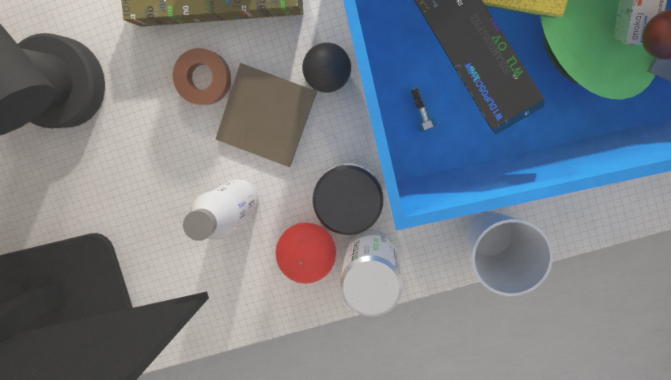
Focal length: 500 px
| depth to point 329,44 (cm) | 56.5 |
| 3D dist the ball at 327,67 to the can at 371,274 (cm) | 22.9 |
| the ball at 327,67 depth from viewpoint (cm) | 55.5 |
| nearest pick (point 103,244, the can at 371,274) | can at 371,274 |
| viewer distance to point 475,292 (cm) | 115.9 |
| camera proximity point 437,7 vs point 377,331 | point 437,7 |
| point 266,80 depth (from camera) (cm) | 61.0 |
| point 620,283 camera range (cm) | 98.6 |
